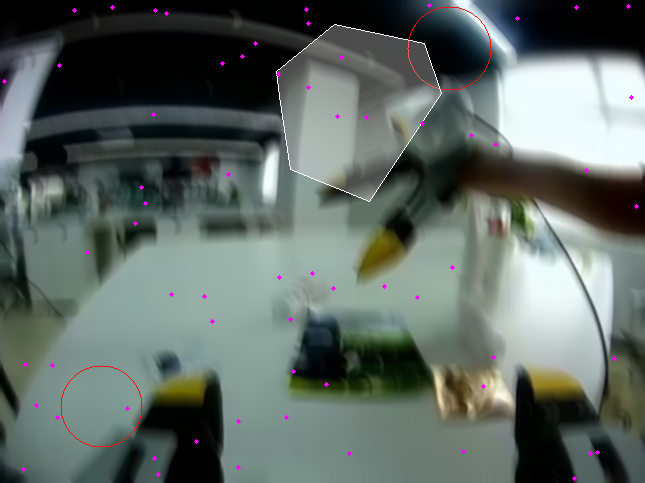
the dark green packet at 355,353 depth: 0.239 m
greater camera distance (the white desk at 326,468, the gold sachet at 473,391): the gold sachet
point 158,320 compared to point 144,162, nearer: point 158,320
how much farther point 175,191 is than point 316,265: 3.732 m
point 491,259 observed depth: 0.395 m
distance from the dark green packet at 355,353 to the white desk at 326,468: 0.132 m
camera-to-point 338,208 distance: 3.123 m
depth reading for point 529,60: 1.649 m
